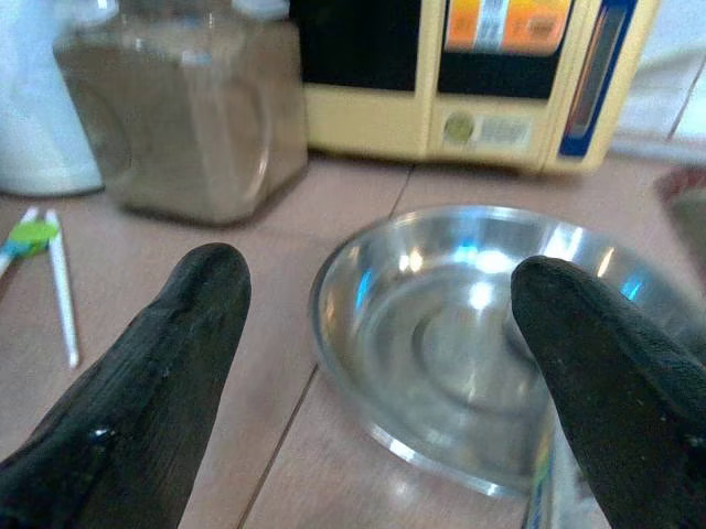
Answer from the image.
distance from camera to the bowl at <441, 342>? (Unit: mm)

210 mm

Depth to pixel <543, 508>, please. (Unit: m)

0.14 m

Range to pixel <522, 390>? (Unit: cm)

19 cm

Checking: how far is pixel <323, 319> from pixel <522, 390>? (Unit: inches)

4 in

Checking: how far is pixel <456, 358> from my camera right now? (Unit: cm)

20 cm

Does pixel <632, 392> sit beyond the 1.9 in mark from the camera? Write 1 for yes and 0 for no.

1

